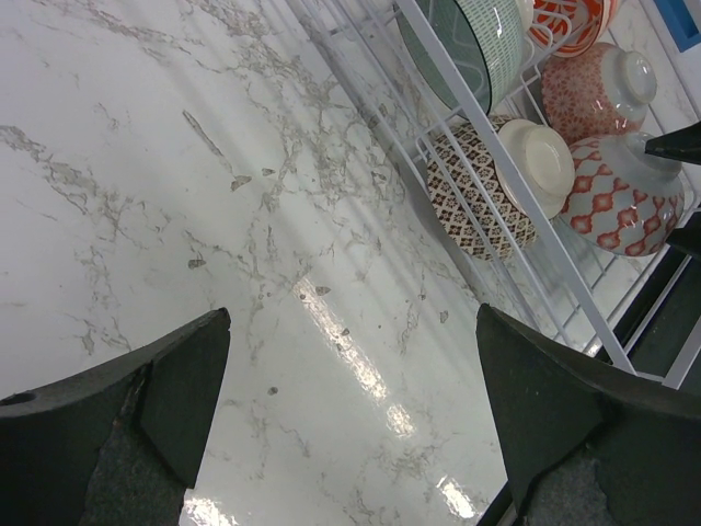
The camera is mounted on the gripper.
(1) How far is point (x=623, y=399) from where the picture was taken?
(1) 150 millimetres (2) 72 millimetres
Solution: 2
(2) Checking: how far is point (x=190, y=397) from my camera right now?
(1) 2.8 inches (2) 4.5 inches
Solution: 2
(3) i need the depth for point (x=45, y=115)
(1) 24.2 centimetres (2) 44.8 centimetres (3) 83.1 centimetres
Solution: 1
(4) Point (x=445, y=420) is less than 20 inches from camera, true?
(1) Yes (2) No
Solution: 1
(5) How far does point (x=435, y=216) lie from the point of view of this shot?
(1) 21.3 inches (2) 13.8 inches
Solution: 2
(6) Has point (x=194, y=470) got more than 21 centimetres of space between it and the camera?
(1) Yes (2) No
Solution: 2
